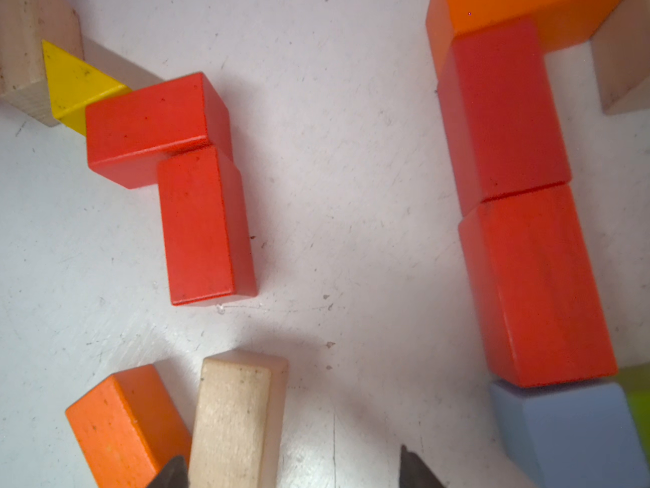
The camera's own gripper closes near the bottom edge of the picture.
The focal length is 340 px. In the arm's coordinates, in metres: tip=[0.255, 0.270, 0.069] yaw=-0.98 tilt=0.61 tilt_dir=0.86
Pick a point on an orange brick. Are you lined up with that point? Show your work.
Orange brick: pixel (130, 430)
Where the gripper would land if lowered vertically: (325, 418)
Gap right in the image: about -0.080 m
Gap up in the image: about -0.002 m
Image right, in the arm's axes = (cos(yaw), sin(yaw)) = (cos(-0.98), sin(-0.98)) = (0.557, -0.830)
Image up, in the arm's axes = (-sin(yaw), cos(yaw)) = (0.830, 0.557)
Move = gap right * image right + gap up * image up = -0.080 * (0.557, -0.830) + (-0.002) * (0.830, 0.557) = (-0.046, 0.065) m
New position = tip + move = (0.255, 0.270) + (-0.046, 0.065) = (0.209, 0.335) m
Length of the move = sqrt((-0.046)^2 + 0.065^2) = 0.080 m
Lined up (within 0.02 m)? 0.080 >= 0.02, so no
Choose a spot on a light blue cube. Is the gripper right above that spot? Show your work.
Light blue cube: pixel (569, 434)
Where the gripper would land if lowered vertically: (325, 418)
Gap right in the image: about 0.081 m
Gap up in the image: about 0.007 m, after correcting for the viewing angle (in raw pixels, the point is below the landing spot)
Image right, in the arm's axes = (cos(yaw), sin(yaw)) = (cos(-0.98), sin(-0.98)) = (0.557, -0.830)
Image up, in the arm's axes = (-sin(yaw), cos(yaw)) = (0.830, 0.557)
Move = gap right * image right + gap up * image up = 0.081 * (0.557, -0.830) + 0.007 * (0.830, 0.557) = (0.051, -0.063) m
New position = tip + move = (0.255, 0.270) + (0.051, -0.063) = (0.306, 0.207) m
Length of the move = sqrt(0.051^2 + (-0.063)^2) = 0.081 m
Lined up (within 0.02 m)? 0.081 >= 0.02, so no
